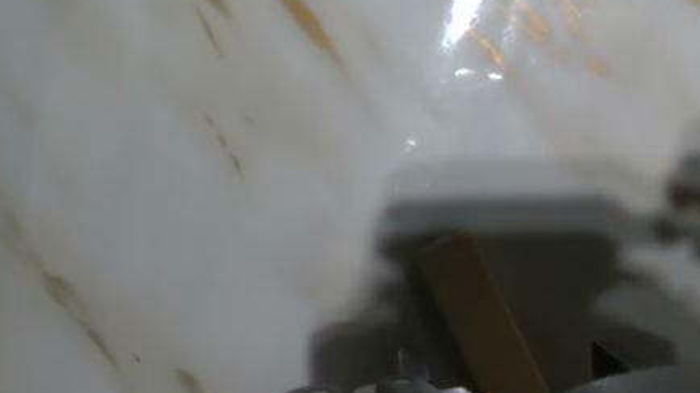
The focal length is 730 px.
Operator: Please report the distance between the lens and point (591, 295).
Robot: That's 29.1 centimetres.
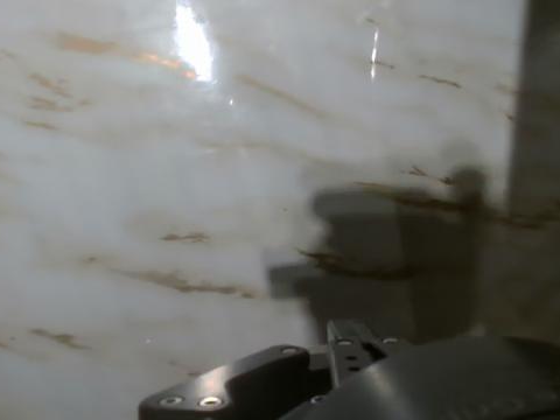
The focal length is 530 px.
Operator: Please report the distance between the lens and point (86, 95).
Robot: That's 44.4 centimetres.
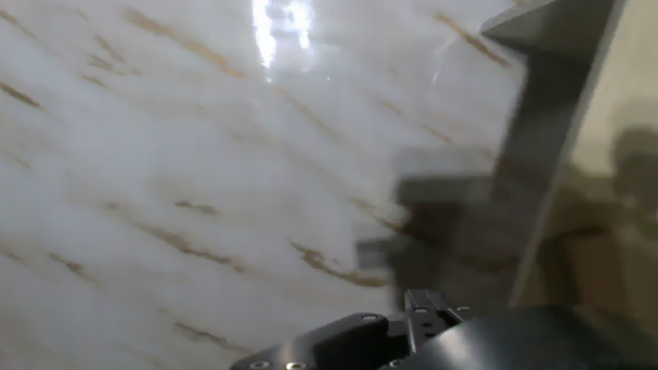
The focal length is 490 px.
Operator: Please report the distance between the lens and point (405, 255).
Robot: That's 50.6 centimetres.
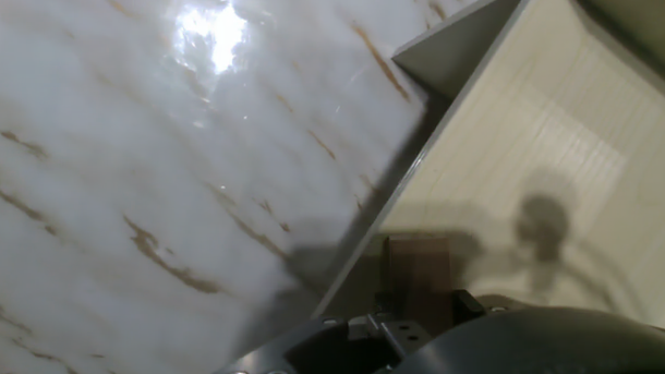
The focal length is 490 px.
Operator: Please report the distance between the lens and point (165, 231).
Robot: That's 46.1 centimetres.
